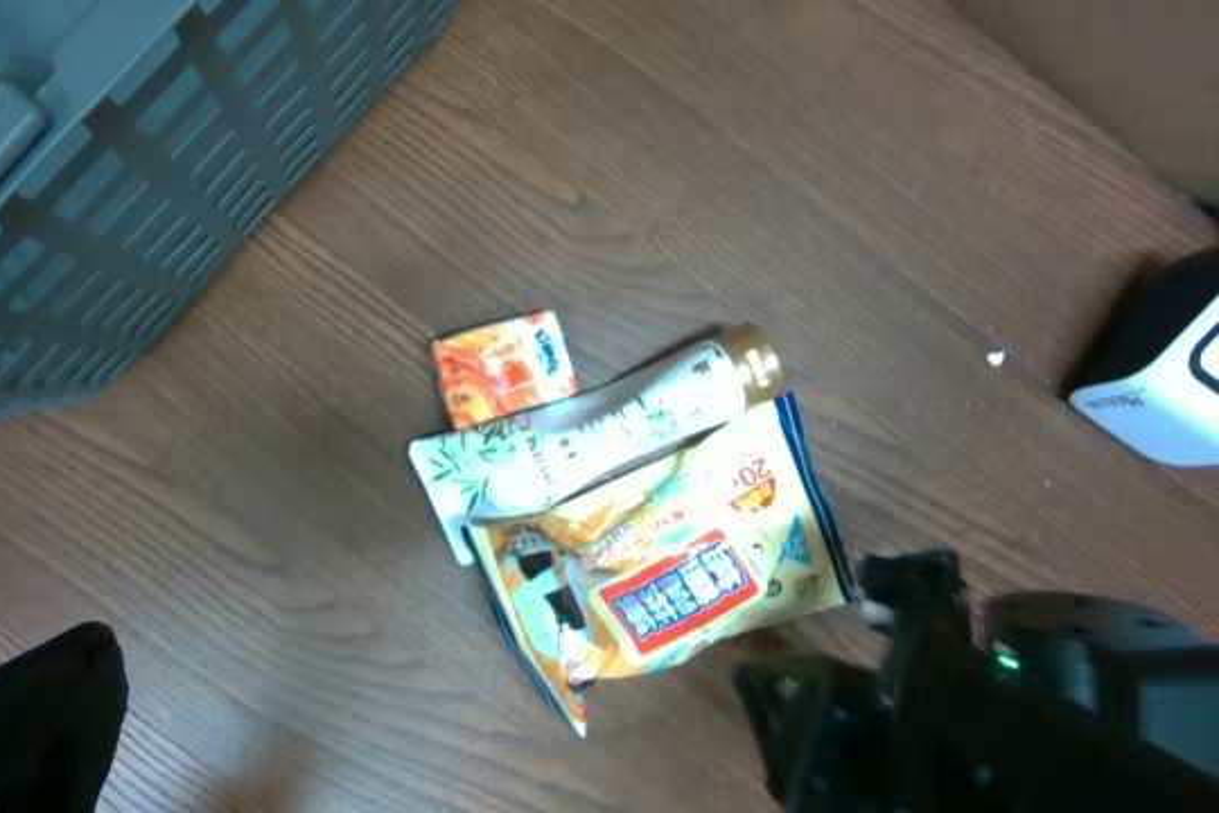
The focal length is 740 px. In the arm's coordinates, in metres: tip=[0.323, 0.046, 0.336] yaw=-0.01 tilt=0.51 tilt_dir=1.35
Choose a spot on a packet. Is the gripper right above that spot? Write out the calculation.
Packet: at (504, 362)
Going straight down, the gripper lands at: (431, 488)
Offset right in the picture ≈ 0.040 m
Offset up in the picture ≈ 0.072 m
Picture right, in the arm's axes = (cos(yaw), sin(yaw)) = (cos(-0.01), sin(-0.01)) = (1.000, -0.010)
Picture up, in the arm's axes = (-sin(yaw), cos(yaw)) = (0.010, 1.000)
Move = offset right × picture right + offset up × picture up = 0.040 × (1.000, -0.010) + 0.072 × (0.010, 1.000) = (0.041, 0.072) m
Target = tip + move = (0.323, 0.046) + (0.041, 0.072) = (0.364, 0.118) m
Length of the move = √(0.041² + 0.072²) = 0.083 m
Lined up (within 0.02 m)? 0.083 ≥ 0.02, so no
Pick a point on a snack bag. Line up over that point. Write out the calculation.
Snack bag: at (685, 556)
Going straight down, the gripper lands at: (431, 488)
Offset right in the picture ≈ 0.144 m
Offset up in the picture ≈ -0.037 m
Picture right, in the arm's axes = (cos(yaw), sin(yaw)) = (cos(-0.01), sin(-0.01)) = (1.000, -0.010)
Picture up, in the arm's axes = (-sin(yaw), cos(yaw)) = (0.010, 1.000)
Move = offset right × picture right + offset up × picture up = 0.144 × (1.000, -0.010) + (-0.037) × (0.010, 1.000) = (0.144, -0.038) m
Target = tip + move = (0.323, 0.046) + (0.144, -0.038) = (0.467, 0.008) m
Length of the move = √(0.144² + (-0.038)²) = 0.149 m
Lined up already (within 0.02 m)? 0.149 ≥ 0.02, so no
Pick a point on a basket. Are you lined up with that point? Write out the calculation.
Basket: at (41, 150)
Going straight down, the gripper lands at: (431, 488)
Offset right in the picture ≈ -0.110 m
Offset up in the picture ≈ 0.105 m
Picture right, in the arm's axes = (cos(yaw), sin(yaw)) = (cos(-0.01), sin(-0.01)) = (1.000, -0.010)
Picture up, in the arm's axes = (-sin(yaw), cos(yaw)) = (0.010, 1.000)
Move = offset right × picture right + offset up × picture up = -0.110 × (1.000, -0.010) + 0.105 × (0.010, 1.000) = (-0.109, 0.106) m
Target = tip + move = (0.323, 0.046) + (-0.109, 0.106) = (0.214, 0.152) m
Length of the move = √((-0.109)² + 0.106²) = 0.152 m
Lined up (within 0.02 m)? 0.152 ≥ 0.02, so no
